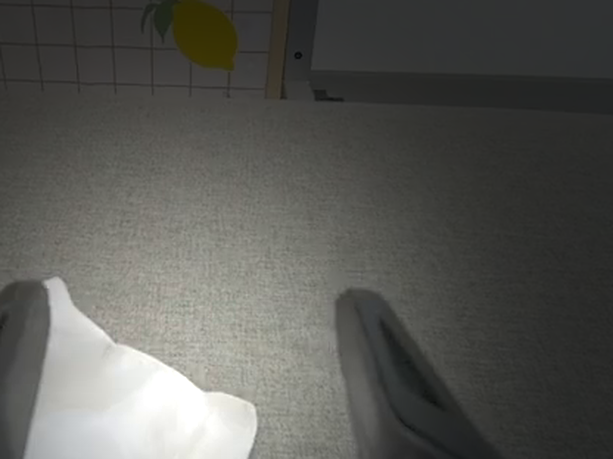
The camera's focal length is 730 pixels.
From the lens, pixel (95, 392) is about 20.7 cm away.
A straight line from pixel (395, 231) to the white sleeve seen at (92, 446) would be 16.4 cm long.
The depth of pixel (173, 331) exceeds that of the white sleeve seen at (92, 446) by 5.4 cm.
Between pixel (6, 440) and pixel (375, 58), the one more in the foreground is pixel (6, 440).
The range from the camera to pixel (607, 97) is 117.4 cm.
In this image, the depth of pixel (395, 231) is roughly 31.4 cm.
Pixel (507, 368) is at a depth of 25.8 cm.
